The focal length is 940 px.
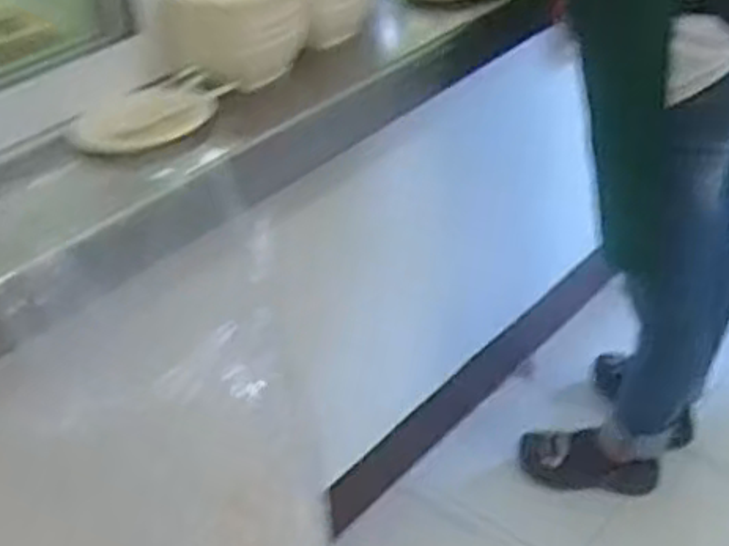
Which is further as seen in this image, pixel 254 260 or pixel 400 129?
pixel 400 129

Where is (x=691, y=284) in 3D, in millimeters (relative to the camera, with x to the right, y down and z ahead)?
(486, 16, 1422)

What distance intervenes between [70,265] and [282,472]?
371 mm

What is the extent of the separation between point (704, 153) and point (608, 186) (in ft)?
0.547

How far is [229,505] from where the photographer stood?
1.047 meters

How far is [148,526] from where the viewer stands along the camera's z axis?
39.29 inches

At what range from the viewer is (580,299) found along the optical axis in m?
1.989

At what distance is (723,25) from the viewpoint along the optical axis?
3.861ft

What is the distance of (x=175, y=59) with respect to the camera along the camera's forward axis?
3.589 feet

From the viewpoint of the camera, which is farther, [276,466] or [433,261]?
[433,261]

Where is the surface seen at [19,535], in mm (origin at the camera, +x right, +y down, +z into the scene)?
(-337, 257, 903)

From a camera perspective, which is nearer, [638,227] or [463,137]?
[638,227]

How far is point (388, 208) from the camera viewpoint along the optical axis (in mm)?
1589

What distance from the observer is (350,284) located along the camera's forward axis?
1.552 meters

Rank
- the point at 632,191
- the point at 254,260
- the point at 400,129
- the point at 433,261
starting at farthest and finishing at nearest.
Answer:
the point at 433,261
the point at 400,129
the point at 632,191
the point at 254,260

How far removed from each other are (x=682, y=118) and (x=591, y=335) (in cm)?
79.4

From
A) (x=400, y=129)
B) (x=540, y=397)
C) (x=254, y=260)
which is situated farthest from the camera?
(x=540, y=397)

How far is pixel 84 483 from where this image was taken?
92.0 centimetres

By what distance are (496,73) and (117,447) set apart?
1.004 metres

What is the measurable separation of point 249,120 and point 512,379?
1.061 m

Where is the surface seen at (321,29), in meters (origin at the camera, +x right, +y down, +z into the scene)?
(-0.052, -0.296, 1.136)

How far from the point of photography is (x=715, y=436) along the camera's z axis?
1.793 metres

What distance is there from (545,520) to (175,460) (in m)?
0.849
